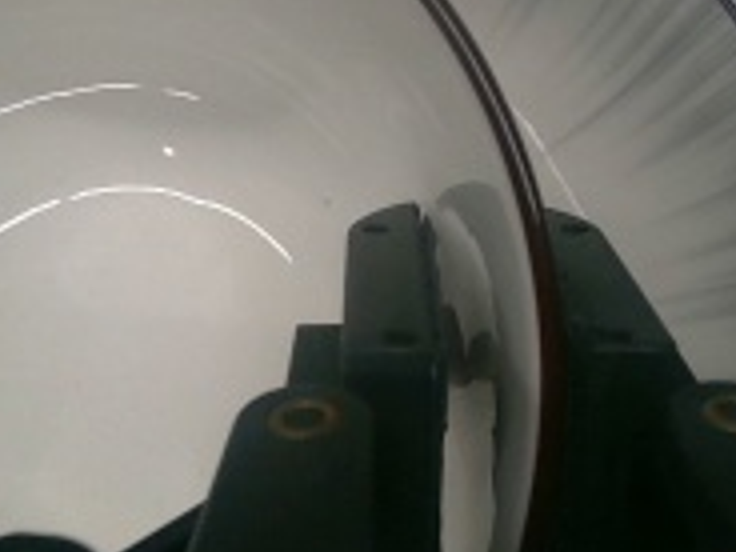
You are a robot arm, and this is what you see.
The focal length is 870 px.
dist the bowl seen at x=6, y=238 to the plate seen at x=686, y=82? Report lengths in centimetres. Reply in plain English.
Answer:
About 10.8 centimeters apart.
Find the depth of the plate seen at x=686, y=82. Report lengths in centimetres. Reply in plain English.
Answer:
11.3 centimeters from the camera.
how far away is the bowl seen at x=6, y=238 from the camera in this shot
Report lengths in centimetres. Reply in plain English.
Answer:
Depth: 14.4 centimeters.
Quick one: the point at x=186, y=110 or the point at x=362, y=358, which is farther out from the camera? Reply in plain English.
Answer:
Farther: the point at x=186, y=110
